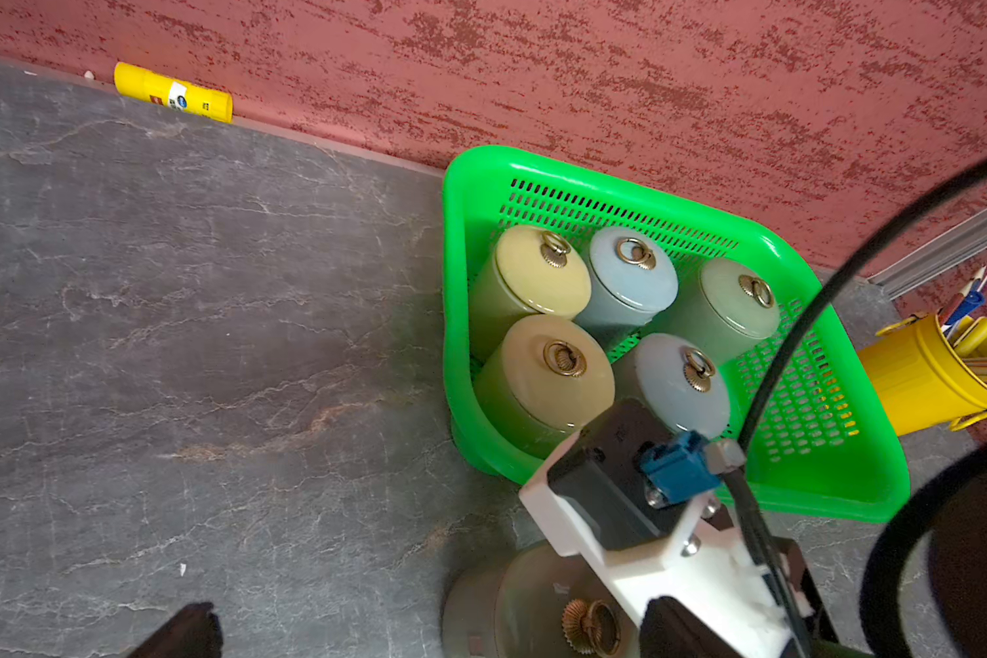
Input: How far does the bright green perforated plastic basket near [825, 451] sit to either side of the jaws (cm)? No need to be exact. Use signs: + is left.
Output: -34
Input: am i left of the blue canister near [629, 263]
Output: yes
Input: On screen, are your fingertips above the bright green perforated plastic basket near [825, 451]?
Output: no
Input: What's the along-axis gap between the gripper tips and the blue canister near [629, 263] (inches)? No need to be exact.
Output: 11
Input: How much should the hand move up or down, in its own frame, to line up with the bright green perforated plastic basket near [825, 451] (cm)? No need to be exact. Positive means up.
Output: -14
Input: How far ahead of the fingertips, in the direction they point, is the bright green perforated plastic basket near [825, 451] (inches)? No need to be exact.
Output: 10
